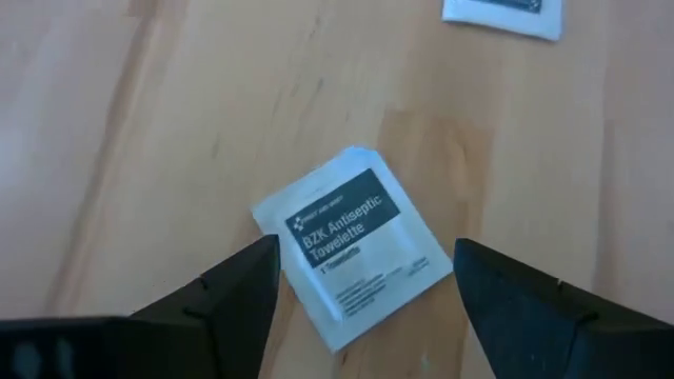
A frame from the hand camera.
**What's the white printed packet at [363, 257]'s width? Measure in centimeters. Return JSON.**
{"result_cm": 5.2}

